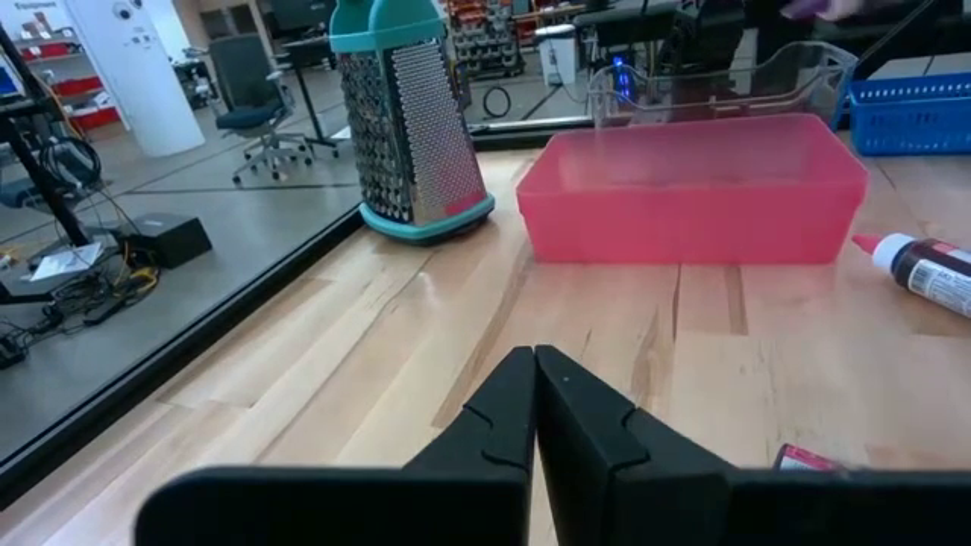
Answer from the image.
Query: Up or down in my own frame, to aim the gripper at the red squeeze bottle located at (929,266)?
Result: It's down.
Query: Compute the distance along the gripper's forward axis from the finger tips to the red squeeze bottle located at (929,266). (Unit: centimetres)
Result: Close to 18.6 cm.
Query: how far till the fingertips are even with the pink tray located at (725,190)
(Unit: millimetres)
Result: Close to 247 mm.
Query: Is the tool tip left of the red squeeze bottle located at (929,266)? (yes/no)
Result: yes
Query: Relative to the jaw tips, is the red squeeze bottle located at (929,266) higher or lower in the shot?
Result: The red squeeze bottle located at (929,266) is higher in the shot.
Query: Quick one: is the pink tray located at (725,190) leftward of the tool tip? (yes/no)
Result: no
